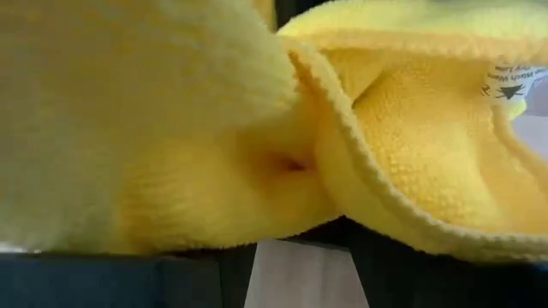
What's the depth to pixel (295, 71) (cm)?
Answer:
6.0 cm
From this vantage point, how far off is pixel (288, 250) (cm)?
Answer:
13.4 cm
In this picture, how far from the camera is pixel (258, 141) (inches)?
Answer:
2.5 in
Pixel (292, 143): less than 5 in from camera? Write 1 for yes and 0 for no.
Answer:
1
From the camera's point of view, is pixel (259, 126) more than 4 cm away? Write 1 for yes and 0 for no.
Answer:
1
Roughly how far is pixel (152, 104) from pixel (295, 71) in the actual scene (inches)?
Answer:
1.2 in
